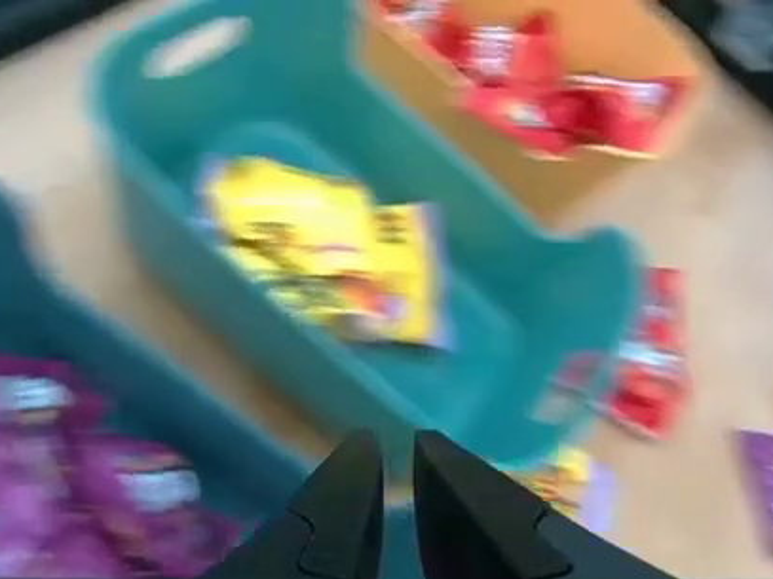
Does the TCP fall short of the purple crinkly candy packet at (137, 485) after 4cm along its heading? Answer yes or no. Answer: Yes.
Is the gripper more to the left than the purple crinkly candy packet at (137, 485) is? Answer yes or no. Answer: No.
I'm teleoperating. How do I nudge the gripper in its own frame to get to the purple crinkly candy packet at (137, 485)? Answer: Left: 7.8cm, down: 5.3cm, forward: 7.3cm.
